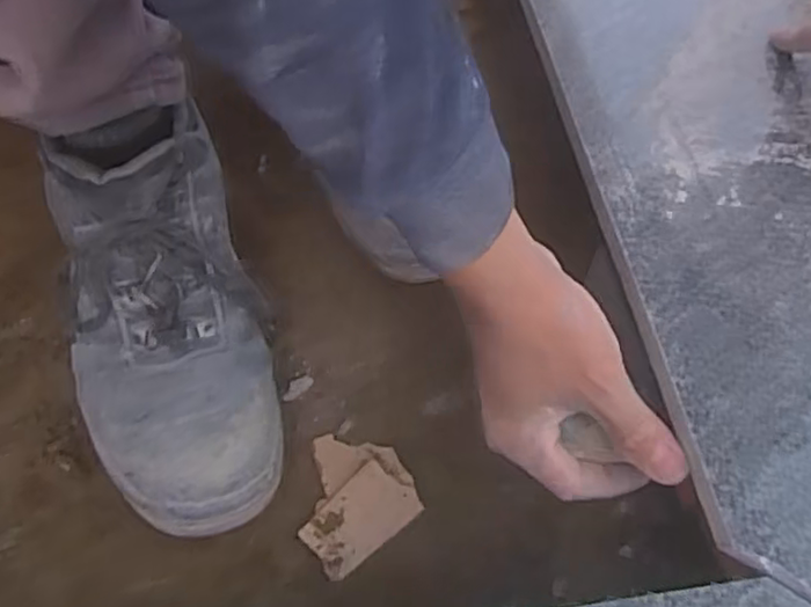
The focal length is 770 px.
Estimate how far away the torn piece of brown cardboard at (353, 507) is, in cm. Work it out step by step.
Opposite edges: (332, 435), (332, 581)
Actual span ≈ 8.8 cm
Span in pixels = 581 - 435 = 146 px
Distance = focal length · actual span / span in pixels = 770 · 8.8 / 146 = 46.4 cm
